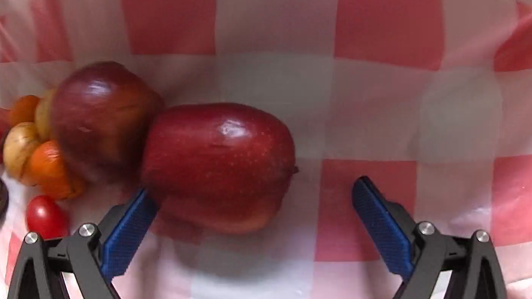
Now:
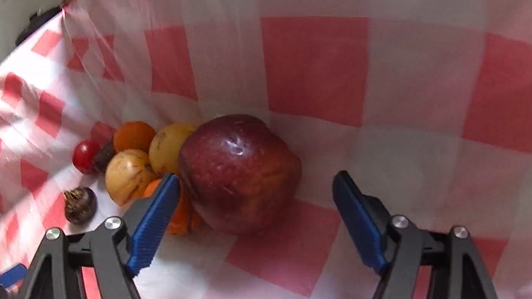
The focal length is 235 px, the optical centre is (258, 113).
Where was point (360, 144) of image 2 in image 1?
[221, 75]
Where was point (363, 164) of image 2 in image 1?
[228, 97]
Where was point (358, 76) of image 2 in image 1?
[208, 4]
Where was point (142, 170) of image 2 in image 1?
[31, 140]
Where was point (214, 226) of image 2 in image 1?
[90, 180]
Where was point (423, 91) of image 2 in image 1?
[279, 10]
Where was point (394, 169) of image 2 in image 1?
[263, 97]
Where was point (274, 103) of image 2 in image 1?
[135, 47]
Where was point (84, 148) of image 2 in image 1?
out of view
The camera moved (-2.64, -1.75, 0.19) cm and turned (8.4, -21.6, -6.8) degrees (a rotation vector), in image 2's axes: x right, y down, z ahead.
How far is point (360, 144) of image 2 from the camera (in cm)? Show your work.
Match in image 1: (221, 75)
Lens distortion: too large to triangulate
Depth ≈ 11.3 cm
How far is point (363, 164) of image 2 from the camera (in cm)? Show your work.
Match in image 1: (228, 97)
Lens distortion: too large to triangulate
Depth ≈ 11.6 cm
